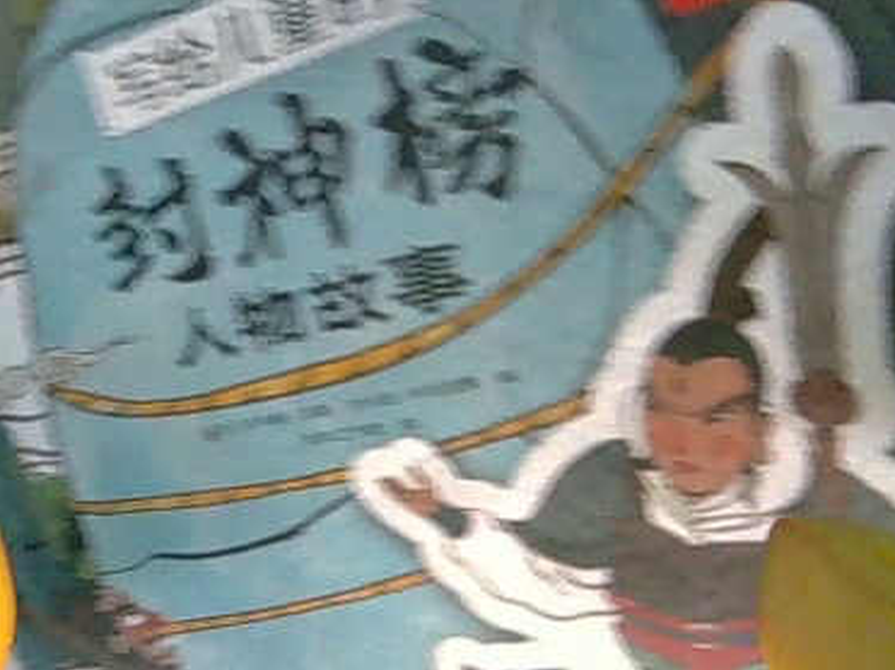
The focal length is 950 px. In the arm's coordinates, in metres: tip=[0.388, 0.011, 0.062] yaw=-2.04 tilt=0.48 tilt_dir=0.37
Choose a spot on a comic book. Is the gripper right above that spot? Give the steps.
Comic book: pixel (382, 87)
Going straight down, the gripper lands at: (504, 408)
Offset right in the picture ≈ -0.017 m
Offset up in the picture ≈ 0.046 m
Picture right, in the arm's axes = (cos(yaw), sin(yaw)) = (cos(-2.04), sin(-2.04)) = (-0.452, -0.892)
Picture up, in the arm's axes = (-sin(yaw), cos(yaw)) = (0.892, -0.452)
Move = offset right × picture right + offset up × picture up = -0.017 × (-0.452, -0.892) + 0.046 × (0.892, -0.452) = (0.049, -0.006) m
New position = tip + move = (0.388, 0.011) + (0.049, -0.006) = (0.437, 0.005) m
Distance to move = √(0.049² + (-0.006)²) = 0.049 m
Lined up (within 0.02 m)? 0.049 ≥ 0.02, so no
